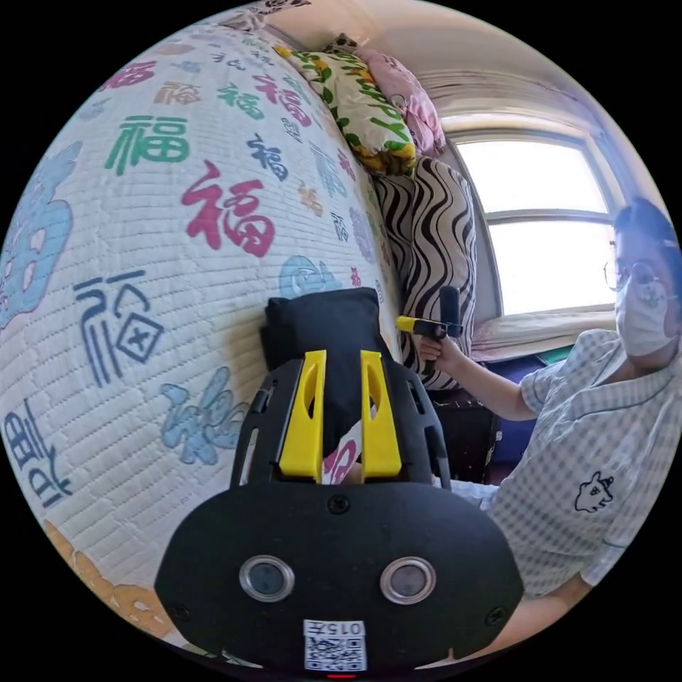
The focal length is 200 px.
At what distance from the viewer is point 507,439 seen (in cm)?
61.4

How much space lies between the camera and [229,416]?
147 millimetres

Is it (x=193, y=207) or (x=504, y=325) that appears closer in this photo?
(x=193, y=207)

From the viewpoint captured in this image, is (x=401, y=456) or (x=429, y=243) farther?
(x=429, y=243)

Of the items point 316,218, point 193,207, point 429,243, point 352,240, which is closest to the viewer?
point 193,207

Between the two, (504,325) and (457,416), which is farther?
(504,325)

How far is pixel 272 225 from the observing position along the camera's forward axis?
0.196 metres

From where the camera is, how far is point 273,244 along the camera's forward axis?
197mm

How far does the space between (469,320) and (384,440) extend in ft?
2.581

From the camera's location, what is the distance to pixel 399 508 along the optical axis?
44 mm

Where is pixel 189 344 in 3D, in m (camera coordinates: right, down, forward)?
(-0.116, -0.003, 0.122)

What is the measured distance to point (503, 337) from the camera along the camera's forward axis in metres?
0.858

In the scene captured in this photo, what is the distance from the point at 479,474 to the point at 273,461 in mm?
1021

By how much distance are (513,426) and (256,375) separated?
3.043 ft

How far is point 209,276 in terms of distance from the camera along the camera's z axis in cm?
13.6

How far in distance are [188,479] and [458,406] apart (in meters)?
0.767

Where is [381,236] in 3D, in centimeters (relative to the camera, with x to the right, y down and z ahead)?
(13.9, -42.5, 68.5)

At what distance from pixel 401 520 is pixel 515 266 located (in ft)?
5.075

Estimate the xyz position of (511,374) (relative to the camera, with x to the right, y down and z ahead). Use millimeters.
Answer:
(801, 126, 763)

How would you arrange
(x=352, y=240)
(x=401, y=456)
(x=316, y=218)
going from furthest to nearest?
1. (x=352, y=240)
2. (x=316, y=218)
3. (x=401, y=456)

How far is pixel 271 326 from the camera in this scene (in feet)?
0.569

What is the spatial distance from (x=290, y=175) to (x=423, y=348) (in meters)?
0.431

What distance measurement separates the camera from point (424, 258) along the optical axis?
0.619 m
